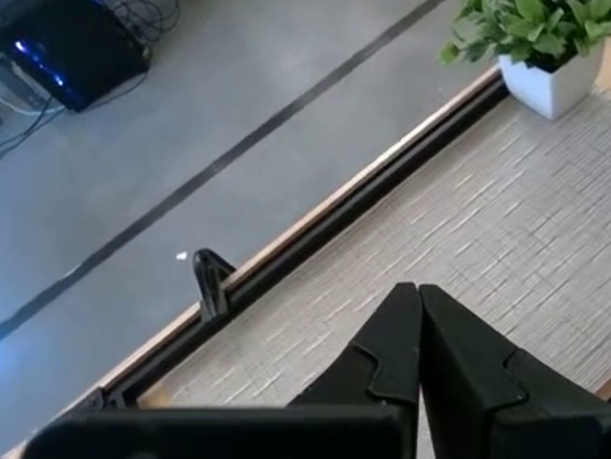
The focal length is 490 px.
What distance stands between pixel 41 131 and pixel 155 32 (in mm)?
805

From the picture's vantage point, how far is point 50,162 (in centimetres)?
259.9

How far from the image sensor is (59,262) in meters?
2.132

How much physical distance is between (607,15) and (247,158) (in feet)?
5.692

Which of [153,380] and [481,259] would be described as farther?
[153,380]

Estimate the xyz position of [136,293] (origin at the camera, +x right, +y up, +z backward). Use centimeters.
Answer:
(-58.8, -22.6, -185.2)

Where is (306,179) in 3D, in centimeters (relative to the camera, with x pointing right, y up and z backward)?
(1.0, 18.1, -179.7)

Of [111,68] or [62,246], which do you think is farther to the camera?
[111,68]

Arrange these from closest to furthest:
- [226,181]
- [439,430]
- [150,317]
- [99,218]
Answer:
[439,430] < [150,317] < [226,181] < [99,218]

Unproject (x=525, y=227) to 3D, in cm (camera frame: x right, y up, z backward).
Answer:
(18.4, 0.1, -38.7)

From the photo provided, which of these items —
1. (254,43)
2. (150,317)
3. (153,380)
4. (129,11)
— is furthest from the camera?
(129,11)

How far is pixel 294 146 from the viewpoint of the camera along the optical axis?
6.307 feet

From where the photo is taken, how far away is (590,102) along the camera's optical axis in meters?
0.421

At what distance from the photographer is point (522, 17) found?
34.4 cm

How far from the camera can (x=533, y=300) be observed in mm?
355

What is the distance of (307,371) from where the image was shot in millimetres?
409

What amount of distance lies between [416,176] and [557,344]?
8.00 inches

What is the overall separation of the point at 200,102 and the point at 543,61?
215.1cm

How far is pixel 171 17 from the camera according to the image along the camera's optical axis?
2.954 meters

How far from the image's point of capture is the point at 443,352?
77mm

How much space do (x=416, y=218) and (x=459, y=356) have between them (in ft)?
1.242

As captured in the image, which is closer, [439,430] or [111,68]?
[439,430]

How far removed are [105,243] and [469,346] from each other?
216.3 centimetres
